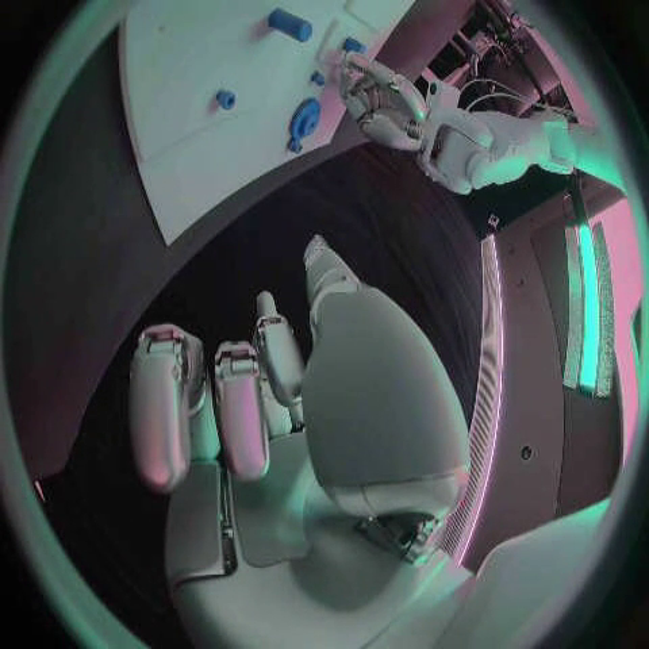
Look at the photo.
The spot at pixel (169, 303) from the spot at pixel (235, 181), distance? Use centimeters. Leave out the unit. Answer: 18.6
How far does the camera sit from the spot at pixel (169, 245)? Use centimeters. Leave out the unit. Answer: 19.0
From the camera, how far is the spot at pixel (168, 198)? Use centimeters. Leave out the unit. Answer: 13.8
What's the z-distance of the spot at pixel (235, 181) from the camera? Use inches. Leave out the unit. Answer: 8.6
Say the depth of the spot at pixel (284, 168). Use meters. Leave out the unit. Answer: 0.311
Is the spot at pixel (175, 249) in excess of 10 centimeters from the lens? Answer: yes
